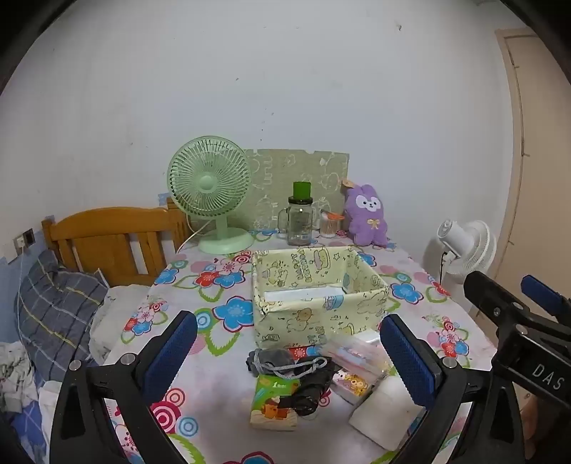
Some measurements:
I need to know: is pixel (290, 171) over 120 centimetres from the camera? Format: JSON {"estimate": false}
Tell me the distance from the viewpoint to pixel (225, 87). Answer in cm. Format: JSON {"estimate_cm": 55.1}
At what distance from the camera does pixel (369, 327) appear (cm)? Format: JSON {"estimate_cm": 31.7}
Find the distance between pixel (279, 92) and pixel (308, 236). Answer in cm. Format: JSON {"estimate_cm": 48.4}
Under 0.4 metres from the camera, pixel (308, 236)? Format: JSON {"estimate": false}
